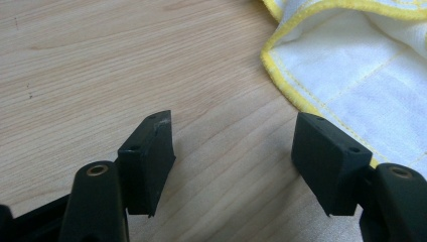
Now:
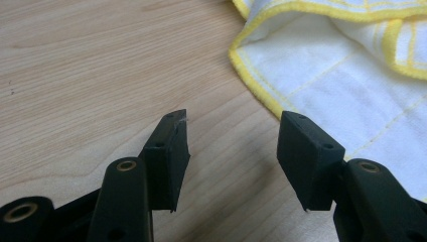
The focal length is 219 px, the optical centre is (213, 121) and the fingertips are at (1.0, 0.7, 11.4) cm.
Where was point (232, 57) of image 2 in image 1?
[264, 59]
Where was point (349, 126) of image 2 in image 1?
[400, 136]
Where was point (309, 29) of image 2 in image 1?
[347, 29]
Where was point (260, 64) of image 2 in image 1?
[294, 66]
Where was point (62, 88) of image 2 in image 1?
[83, 91]
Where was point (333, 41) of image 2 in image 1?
[374, 42]
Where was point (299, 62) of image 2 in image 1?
[337, 64]
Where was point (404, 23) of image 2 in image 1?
out of view
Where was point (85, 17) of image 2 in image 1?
[104, 17]
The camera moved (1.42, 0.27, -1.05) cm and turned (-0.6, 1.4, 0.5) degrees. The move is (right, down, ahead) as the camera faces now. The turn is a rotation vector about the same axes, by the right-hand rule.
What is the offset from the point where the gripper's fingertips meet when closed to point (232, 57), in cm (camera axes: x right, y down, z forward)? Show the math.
Same point in image 1: (264, 59)
Lens distortion: small
Corrected for the turn = (264, 59) rotated by (0.6, -1.4, -0.5) degrees = (258, 56)
Disparity in x = 258 − 232 = 26 px
Pixels from centre = 258 − 213 = 45 px
Depth = (focal length × move right − pixels from centre × move ahead) ÷ disparity = (219 × 1.42 − 45 × (-1.05)) ÷ 26 = (310.98 − (-47.25)) ÷ 26 = 358.23 ÷ 26 = 13.8 cm
Right of the camera = (x − centre x) × depth ÷ focal length = (232 − 213) × 13.8 ÷ 219 = 1.2 cm
Down from the camera = (y − centre y) × depth ÷ focal length = (57 − 121) × 13.8 ÷ 219 = -4.0 cm
From the fingertips = (right, down, depth) − fingertips = (1.2, -4.0, 13.8) − (1.0, 0.7, 11.4) = (0.2, -4.7, 2.4) cm
Would the fingertips close on that exact spot? no
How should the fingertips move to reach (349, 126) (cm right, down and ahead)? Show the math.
Same point in image 1: (400, 136)
Lens distortion: small
Corrected for the turn = (400, 136) rotated by (0.6, -1.4, -0.5) degrees = (391, 132)
Disparity in x = 391 − 349 = 42 px
Pixels from centre = 391 − 213 = 178 px
Depth = (focal length × move right − pixels from centre × move ahead) ÷ disparity = (219 × 1.42 − 178 × (-1.05)) ÷ 42 = (310.98 − (-186.9)) ÷ 42 = 497.88 ÷ 42 = 11.9 cm
Right of the camera = (x − centre x) × depth ÷ focal length = (349 − 213) × 11.9 ÷ 219 = 7.4 cm
Down from the camera = (y − centre y) × depth ÷ focal length = (126 − 121) × 11.9 ÷ 219 = 0.3 cm
From the fingertips = (right, down, depth) − fingertips = (7.4, 0.3, 11.9) − (1.0, 0.7, 11.4) = (6.4, -0.4, 0.5) cm
Would the fingertips close on that exact spot? no
